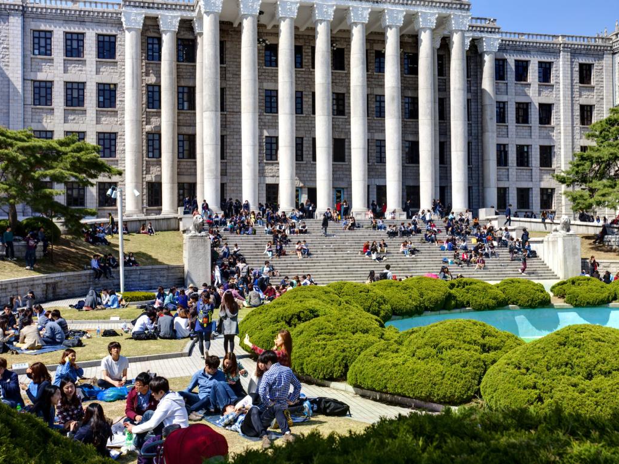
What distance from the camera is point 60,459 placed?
7674 millimetres

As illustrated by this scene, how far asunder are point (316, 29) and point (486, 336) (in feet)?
134

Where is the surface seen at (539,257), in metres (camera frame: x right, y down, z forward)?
(14.54, 1.58, 42.87)

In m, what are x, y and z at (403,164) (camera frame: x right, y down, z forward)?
(8.10, -5.84, 58.40)

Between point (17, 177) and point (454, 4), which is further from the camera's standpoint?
point (454, 4)

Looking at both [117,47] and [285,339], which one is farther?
[117,47]

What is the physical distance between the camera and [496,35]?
5905 centimetres

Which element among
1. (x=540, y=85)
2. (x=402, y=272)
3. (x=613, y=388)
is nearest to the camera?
(x=613, y=388)

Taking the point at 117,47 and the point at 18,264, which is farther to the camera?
the point at 117,47

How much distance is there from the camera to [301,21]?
5504cm

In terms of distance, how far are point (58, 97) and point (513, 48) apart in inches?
1543

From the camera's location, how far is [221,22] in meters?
54.3

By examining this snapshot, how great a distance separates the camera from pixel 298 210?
51286 millimetres

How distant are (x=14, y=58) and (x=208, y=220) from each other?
21.2 meters

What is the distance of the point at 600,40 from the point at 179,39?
38.9m

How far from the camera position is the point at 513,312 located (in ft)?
93.5

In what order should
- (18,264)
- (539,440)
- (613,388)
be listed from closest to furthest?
(539,440), (613,388), (18,264)

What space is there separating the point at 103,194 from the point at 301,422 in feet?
145

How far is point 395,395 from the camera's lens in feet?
45.0

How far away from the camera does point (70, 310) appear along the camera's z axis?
2808 cm

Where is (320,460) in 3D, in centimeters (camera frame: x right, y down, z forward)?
(11, 219, 650)

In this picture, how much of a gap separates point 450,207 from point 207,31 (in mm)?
23499

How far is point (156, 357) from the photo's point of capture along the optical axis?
18.6m
